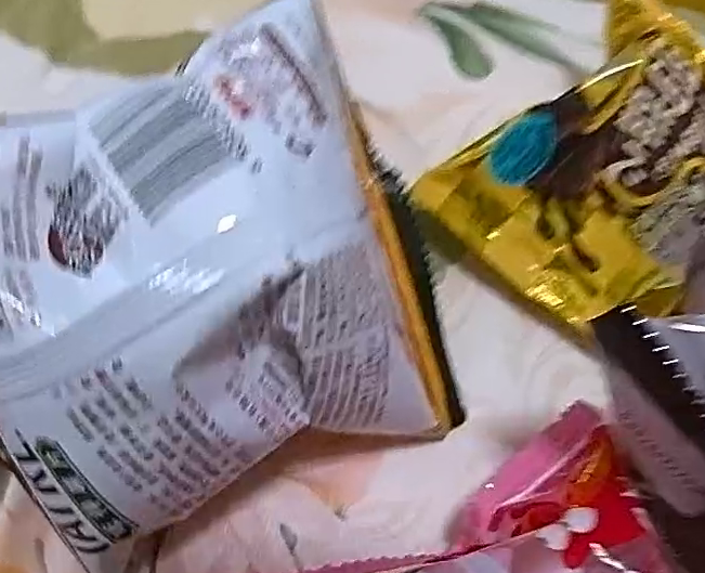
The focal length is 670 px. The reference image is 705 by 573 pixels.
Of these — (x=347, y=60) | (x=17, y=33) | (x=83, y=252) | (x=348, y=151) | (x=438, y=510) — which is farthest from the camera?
(x=17, y=33)

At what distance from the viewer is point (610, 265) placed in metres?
0.18

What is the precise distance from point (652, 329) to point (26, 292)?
0.362 feet

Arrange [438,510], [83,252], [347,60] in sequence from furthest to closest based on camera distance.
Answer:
[347,60]
[438,510]
[83,252]

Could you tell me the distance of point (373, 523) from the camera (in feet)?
0.53

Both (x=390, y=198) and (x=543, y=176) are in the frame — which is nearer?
(x=390, y=198)

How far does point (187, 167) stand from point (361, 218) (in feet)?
0.13

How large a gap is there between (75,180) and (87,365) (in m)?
0.04

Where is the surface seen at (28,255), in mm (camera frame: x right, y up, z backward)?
(-58, 8, -111)

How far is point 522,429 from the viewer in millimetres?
176

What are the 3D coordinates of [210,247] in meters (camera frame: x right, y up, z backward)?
(-0.024, 0.007, -0.113)

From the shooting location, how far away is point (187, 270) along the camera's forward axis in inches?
4.40

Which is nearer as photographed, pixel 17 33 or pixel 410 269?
pixel 410 269

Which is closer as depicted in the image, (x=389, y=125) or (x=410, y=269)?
(x=410, y=269)

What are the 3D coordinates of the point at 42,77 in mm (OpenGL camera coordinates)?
(-246, 172, -472)

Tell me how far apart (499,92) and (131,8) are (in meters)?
0.40

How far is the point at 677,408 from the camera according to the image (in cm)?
10.9

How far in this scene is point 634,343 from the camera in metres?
0.11

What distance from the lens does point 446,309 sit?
19.1 cm

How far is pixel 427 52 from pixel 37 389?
0.18m

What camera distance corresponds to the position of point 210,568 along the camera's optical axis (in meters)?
0.15

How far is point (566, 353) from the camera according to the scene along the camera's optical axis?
188 mm

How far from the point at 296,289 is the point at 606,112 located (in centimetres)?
11.1
